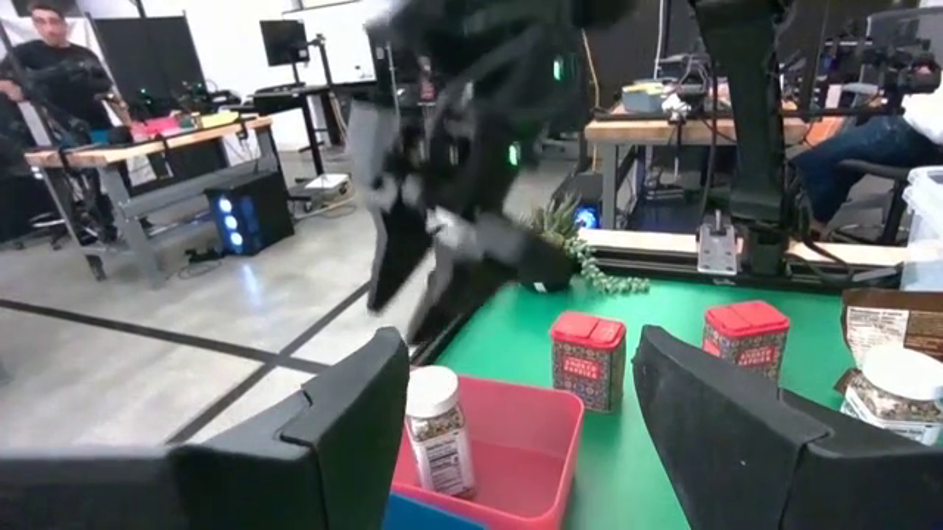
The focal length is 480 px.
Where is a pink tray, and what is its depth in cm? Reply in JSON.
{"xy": [525, 418], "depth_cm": 43.7}
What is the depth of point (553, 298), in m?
0.703
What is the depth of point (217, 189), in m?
3.365
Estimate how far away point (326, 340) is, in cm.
233.3
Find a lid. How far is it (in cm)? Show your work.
Pixel: (433, 380)
Opposite edges: (431, 367), (431, 417)
Span in pixels = 417 - 367 = 50 px
Actual span ≈ 4.1 cm
Depth = focal length · actual span / span in pixels = 480 · 4.1 / 50 = 39.4 cm
